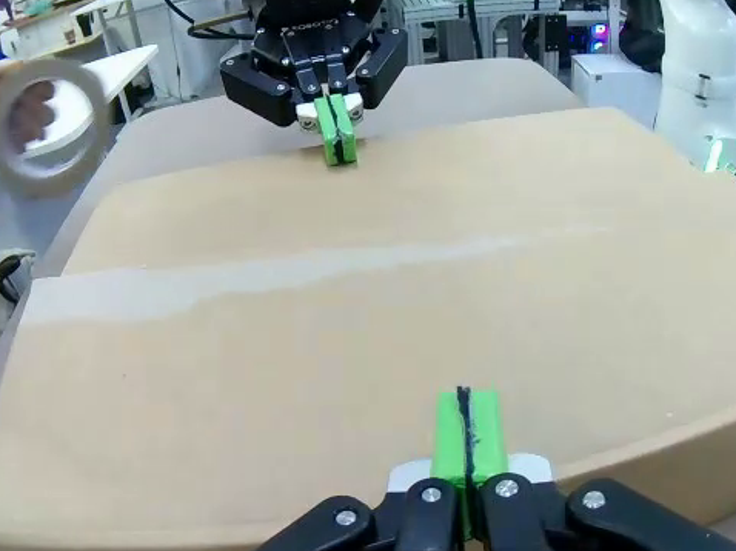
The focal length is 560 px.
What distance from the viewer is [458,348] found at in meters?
0.172

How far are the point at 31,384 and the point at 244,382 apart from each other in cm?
8.7

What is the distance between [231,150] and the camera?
605mm

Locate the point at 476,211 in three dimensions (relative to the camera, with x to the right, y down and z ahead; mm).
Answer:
(50, -30, 253)

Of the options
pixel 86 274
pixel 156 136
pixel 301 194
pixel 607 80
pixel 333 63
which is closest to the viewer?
pixel 86 274

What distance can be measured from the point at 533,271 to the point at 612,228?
0.146 feet

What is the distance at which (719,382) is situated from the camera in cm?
14.7

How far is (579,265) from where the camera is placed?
0.639 ft

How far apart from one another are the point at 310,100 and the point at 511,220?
0.475 feet

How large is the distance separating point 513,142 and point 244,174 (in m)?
0.155

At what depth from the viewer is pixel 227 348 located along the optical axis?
0.184 metres

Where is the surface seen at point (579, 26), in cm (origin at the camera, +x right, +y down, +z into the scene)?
(101.9, -122.1, 240.4)

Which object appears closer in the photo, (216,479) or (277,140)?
(216,479)

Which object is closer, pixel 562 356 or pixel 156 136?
pixel 562 356

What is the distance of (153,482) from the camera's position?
14.7cm

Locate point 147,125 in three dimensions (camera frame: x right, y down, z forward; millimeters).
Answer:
(-310, -205, 717)

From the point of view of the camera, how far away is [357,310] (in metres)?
0.191

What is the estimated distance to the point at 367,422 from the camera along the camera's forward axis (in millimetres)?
156

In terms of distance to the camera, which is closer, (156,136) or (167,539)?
(167,539)

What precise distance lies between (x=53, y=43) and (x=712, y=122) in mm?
4218

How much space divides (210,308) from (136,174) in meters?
0.459

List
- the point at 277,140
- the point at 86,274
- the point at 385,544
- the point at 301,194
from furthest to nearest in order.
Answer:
the point at 277,140 > the point at 301,194 > the point at 86,274 > the point at 385,544

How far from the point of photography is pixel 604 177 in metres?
0.267
